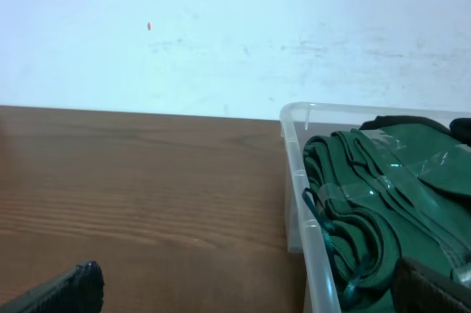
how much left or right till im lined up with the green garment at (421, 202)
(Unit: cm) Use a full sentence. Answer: Compared with the fingertips, the green garment at (421, 202) sits off to the side by 10.6 centimeters right.
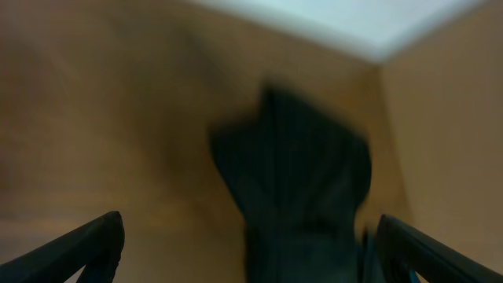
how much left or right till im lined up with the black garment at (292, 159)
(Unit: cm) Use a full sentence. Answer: Compared with the fingertips, the black garment at (292, 159) sits off to the side by 6.5 centimeters right.
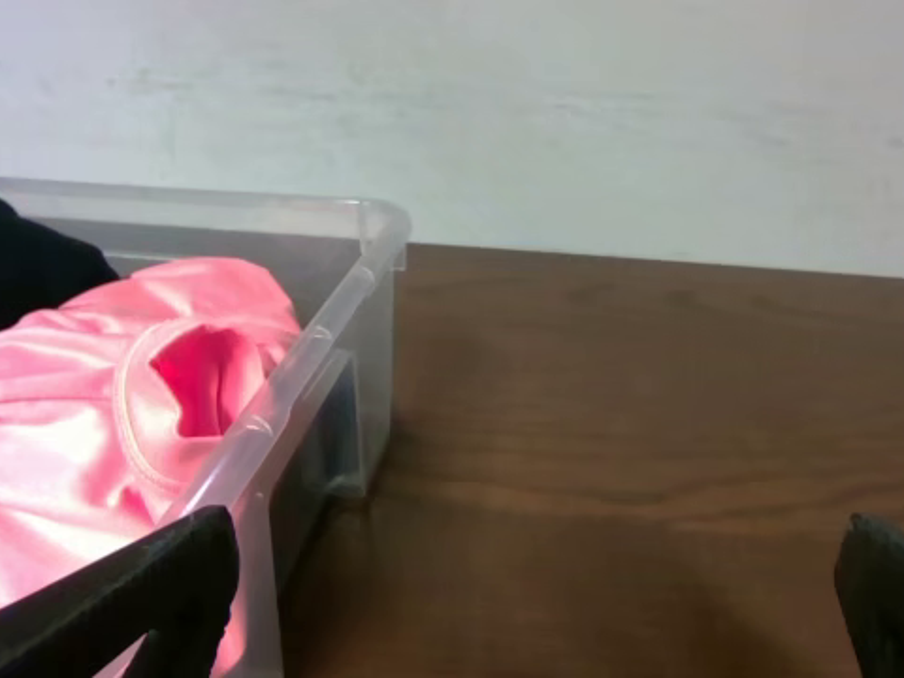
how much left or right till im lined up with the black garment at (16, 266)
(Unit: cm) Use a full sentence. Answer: Compared with the fingertips, the black garment at (16, 266) sits off to the side by 23.2 centimeters left.
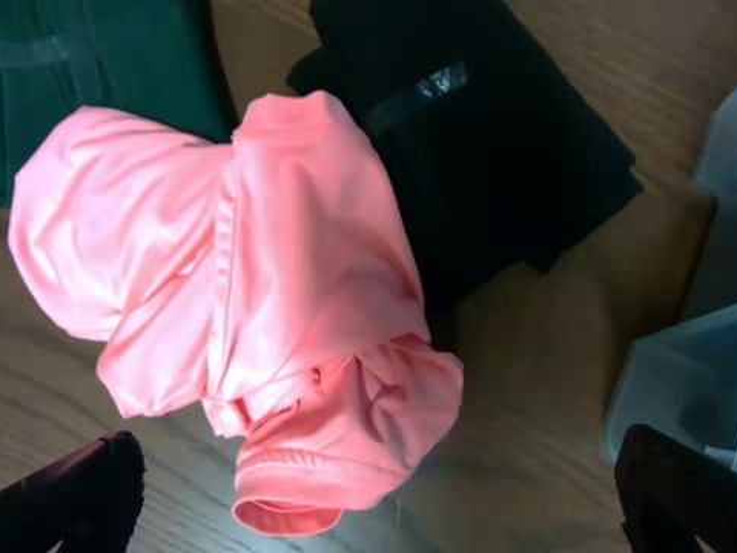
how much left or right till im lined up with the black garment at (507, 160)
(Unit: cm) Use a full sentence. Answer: Compared with the fingertips, the black garment at (507, 160) sits off to the side by 7.2 centimeters right.
